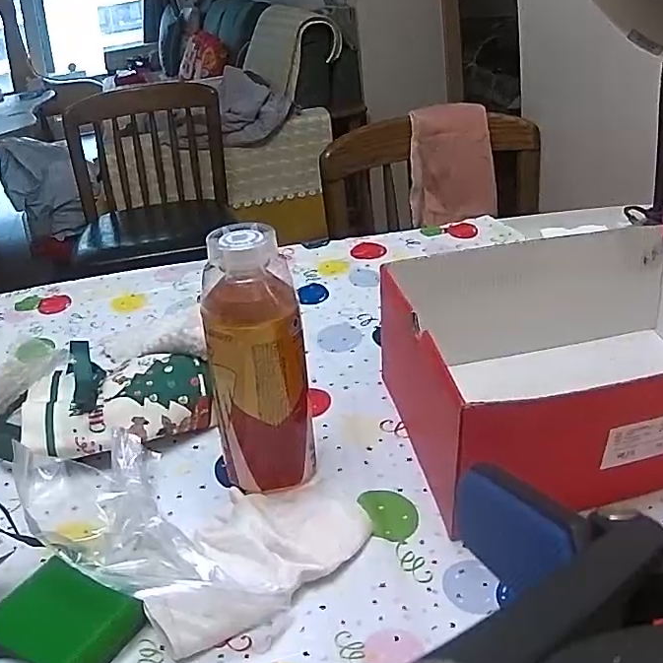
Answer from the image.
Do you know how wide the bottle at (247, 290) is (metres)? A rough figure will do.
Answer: 0.06 m
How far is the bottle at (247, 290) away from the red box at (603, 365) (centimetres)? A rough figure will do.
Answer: 33 cm
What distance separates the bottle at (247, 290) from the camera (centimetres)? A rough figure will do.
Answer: 44 cm
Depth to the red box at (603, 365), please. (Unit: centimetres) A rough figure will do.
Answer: 56 cm
